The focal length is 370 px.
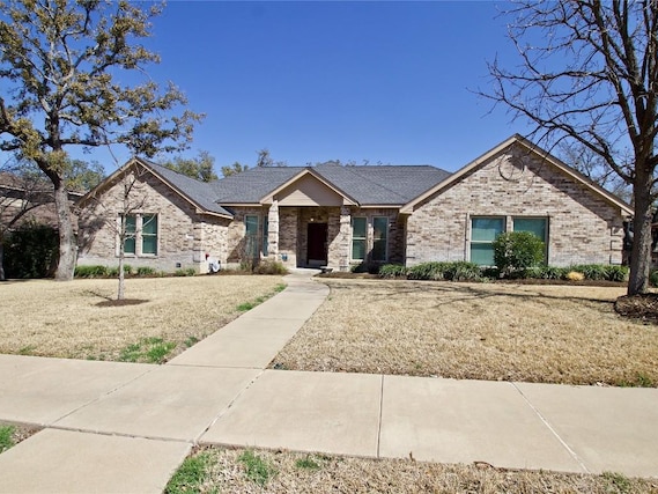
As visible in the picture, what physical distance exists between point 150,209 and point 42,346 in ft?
44.0

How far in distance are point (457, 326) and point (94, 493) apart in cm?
579

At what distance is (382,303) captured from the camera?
359 inches

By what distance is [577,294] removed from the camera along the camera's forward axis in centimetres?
1086

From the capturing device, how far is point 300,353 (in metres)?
5.37

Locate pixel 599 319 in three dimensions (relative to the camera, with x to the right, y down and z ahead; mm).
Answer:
(5443, 1467, 7385)

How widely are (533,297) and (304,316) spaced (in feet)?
21.4

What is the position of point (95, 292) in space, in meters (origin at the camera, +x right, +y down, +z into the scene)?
(-7.19, 1.39, 11.71)

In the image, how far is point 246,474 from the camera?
106 inches

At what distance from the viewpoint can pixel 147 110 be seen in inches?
704

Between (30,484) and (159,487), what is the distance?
894mm

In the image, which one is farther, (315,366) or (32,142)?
(32,142)

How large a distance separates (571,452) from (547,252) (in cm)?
1438

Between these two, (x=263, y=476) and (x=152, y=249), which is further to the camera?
(x=152, y=249)

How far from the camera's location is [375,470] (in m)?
2.73

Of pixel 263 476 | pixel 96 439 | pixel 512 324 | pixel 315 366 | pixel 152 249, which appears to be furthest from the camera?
pixel 152 249

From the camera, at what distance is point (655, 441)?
10.2 ft

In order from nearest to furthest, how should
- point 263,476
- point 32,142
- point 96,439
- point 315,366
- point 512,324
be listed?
point 263,476 → point 96,439 → point 315,366 → point 512,324 → point 32,142

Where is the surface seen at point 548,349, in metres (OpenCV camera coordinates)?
(3.24, 1.52, 5.44)

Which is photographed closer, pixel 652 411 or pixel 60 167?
pixel 652 411

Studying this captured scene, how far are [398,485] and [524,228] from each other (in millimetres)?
15433

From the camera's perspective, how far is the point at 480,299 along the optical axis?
32.4ft

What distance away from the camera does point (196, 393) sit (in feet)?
13.4
